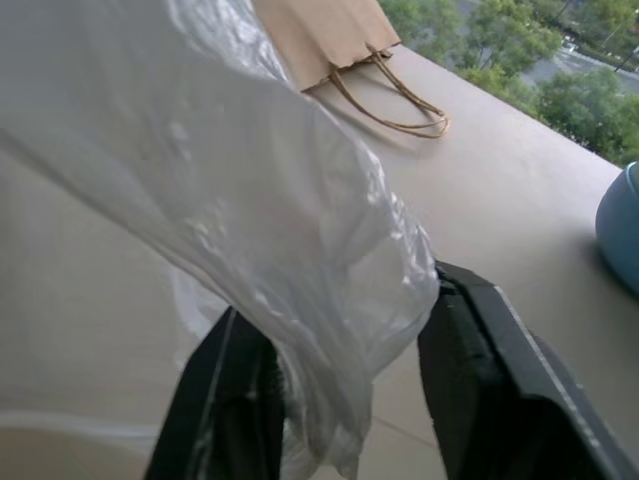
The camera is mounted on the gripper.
the surface at (621,211) range from camera ... 24.8cm
farther-by the surface at (399,154) vs the surface at (284,420) ... 21.4cm
range to the surface at (315,81) ... 28.0cm
the surface at (413,141) z distance from camera ... 30.1cm
3D distance between the surface at (315,81) and the surface at (516,233) ... 17.8cm
the surface at (288,353) z-depth ... 6.7cm
the surface at (516,233) depth estimate ... 27.5cm
